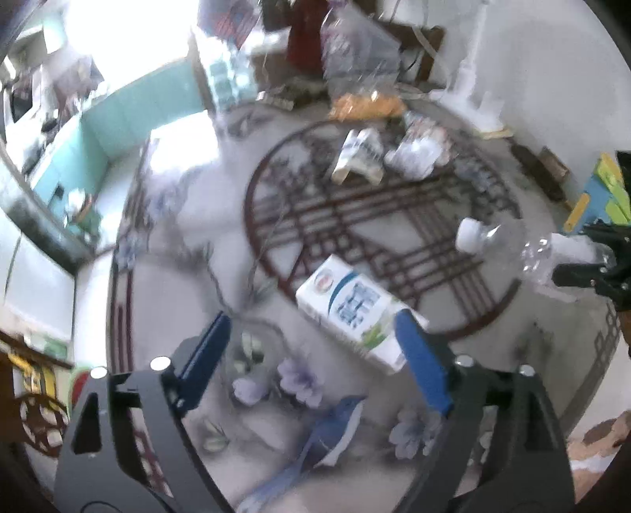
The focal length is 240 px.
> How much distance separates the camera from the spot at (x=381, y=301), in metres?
0.198
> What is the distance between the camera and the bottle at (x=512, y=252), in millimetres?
160
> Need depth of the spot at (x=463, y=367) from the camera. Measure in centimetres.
6.3
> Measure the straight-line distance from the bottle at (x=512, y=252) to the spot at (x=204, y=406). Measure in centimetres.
32.1
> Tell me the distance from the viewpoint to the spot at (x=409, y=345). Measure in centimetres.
9.1
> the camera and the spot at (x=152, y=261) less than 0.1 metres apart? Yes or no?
no
